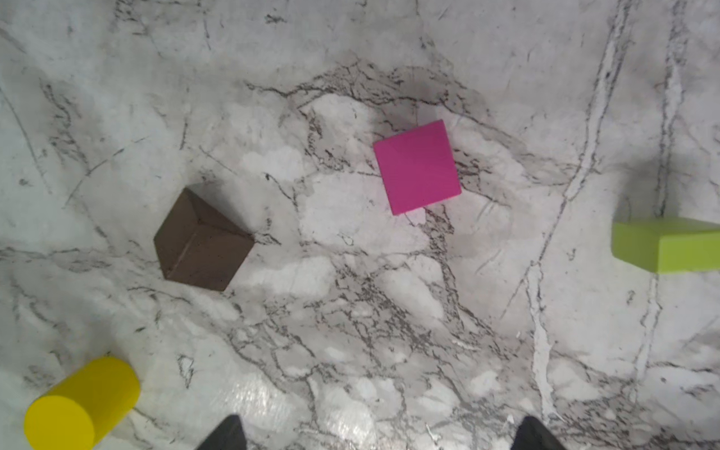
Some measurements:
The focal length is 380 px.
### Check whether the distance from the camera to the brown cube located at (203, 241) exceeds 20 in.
no

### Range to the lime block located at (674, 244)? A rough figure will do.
approximately 5 in

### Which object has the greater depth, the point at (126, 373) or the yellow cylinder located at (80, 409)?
the point at (126, 373)

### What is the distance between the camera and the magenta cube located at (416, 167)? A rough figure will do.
approximately 6 in

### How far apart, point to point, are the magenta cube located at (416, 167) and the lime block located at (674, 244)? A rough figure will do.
approximately 4 in

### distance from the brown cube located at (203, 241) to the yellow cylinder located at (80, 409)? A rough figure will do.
approximately 3 in

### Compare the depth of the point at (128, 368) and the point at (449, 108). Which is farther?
the point at (128, 368)

